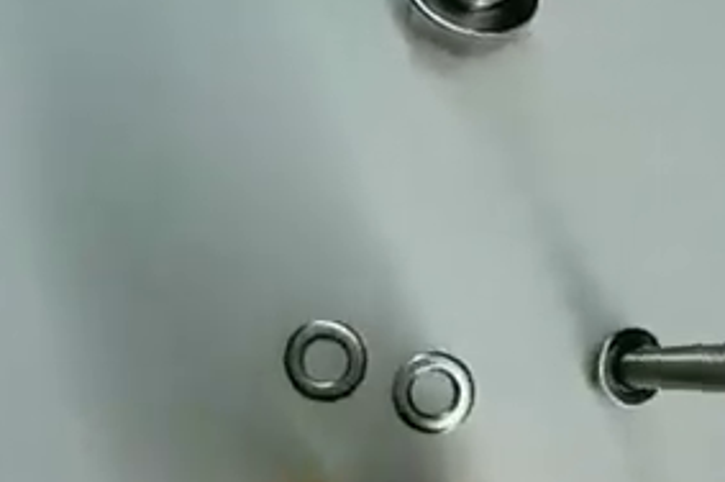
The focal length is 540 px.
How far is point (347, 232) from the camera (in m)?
0.133
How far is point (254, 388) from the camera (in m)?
0.128
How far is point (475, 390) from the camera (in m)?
0.128
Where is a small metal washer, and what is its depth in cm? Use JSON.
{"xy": [318, 332], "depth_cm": 12.9}
